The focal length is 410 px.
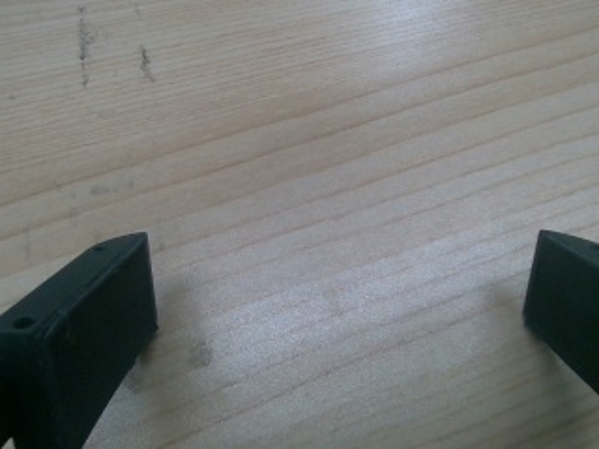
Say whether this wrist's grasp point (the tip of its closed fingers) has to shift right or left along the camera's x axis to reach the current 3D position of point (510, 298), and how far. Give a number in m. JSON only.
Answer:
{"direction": "right", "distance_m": 0.045}

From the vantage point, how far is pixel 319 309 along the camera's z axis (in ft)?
0.335

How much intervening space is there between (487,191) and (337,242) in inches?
1.81

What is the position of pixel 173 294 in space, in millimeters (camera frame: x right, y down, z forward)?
(-33, 18, 104)

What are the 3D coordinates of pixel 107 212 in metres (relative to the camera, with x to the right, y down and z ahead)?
(-0.055, -0.003, 0.115)

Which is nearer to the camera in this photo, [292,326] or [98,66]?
[292,326]

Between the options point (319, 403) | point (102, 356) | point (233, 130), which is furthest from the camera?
point (233, 130)

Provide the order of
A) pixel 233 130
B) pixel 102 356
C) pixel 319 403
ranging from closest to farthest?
pixel 102 356 → pixel 319 403 → pixel 233 130

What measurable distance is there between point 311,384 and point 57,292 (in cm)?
5.8

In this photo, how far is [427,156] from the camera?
0.121 metres

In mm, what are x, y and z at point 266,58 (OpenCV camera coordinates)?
(-11, -57, 140)

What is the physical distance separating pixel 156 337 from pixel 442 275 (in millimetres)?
74

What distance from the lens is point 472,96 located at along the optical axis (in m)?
0.131

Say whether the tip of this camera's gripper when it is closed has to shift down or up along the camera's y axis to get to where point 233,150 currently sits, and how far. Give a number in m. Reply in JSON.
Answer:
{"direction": "up", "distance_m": 0.030}

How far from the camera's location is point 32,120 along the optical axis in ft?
0.425

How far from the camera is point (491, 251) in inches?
4.26

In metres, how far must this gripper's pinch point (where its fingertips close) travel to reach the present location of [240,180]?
0.033

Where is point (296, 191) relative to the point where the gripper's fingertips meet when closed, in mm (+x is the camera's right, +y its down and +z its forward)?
(-9, -17, 3)

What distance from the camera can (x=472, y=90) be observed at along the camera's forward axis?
5.21 inches

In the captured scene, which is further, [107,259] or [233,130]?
[233,130]

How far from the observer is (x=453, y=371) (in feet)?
0.313

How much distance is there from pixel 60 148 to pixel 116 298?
0.076 metres

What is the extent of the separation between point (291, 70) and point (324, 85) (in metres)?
0.013

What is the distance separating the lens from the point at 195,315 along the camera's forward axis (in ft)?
0.335

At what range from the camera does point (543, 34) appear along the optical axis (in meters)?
0.143

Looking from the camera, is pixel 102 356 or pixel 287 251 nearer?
pixel 102 356

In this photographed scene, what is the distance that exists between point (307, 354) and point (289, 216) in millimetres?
38
